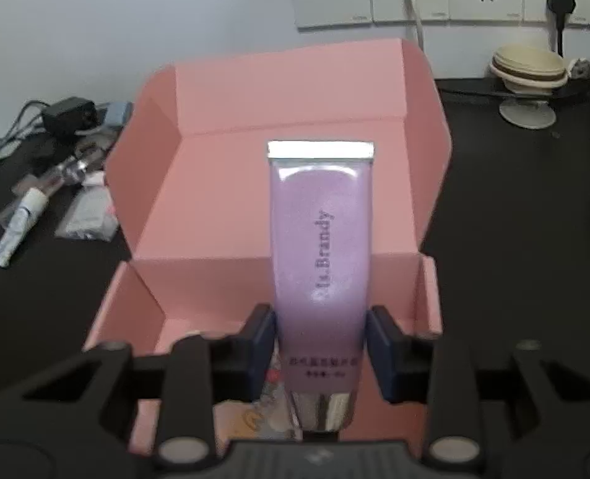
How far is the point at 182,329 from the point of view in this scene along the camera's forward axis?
0.956 feet

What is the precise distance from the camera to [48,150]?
0.514 m

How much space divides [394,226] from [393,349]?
0.494 ft

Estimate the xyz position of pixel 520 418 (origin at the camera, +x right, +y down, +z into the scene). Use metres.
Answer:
(0.040, 0.033, 0.070)

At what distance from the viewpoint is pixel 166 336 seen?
28.7 centimetres

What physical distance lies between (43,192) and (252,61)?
0.889 ft

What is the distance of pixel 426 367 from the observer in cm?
9.2

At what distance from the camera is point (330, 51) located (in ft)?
0.961

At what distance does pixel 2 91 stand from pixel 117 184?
53.3 centimetres

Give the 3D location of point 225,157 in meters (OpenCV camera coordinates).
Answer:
(-0.047, -0.055, 0.306)

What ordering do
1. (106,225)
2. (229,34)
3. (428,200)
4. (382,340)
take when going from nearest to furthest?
(382,340)
(428,200)
(106,225)
(229,34)

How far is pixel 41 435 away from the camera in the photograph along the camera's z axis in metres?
0.057

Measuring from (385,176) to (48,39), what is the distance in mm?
526

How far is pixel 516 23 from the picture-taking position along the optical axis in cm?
42.4

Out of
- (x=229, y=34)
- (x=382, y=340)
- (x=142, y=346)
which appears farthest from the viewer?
(x=229, y=34)

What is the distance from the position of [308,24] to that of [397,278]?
1.137 feet

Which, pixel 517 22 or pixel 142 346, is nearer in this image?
pixel 142 346

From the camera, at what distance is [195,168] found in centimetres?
30.5

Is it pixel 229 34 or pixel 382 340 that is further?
pixel 229 34

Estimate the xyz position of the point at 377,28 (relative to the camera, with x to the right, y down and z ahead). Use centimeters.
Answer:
(9.0, -23.3, 46.3)

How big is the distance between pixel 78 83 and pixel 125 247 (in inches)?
13.52

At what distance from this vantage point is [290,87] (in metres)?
0.305

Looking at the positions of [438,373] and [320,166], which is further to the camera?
[320,166]
